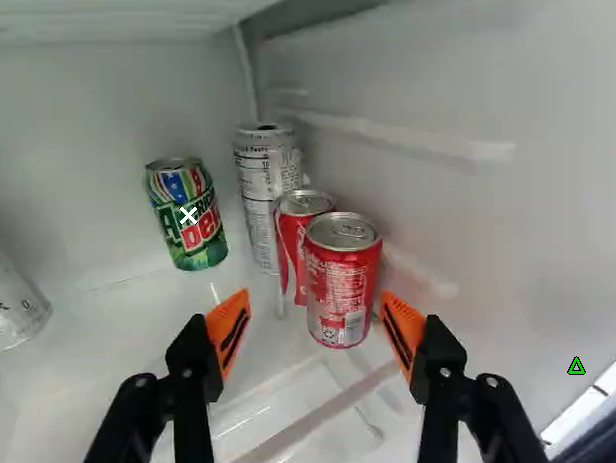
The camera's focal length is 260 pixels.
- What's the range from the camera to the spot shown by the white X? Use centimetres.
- 27.4 cm, roughly.
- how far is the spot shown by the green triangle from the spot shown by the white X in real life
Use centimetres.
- About 31.0 cm apart.
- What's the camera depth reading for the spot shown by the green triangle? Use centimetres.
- Roughly 10.8 cm.
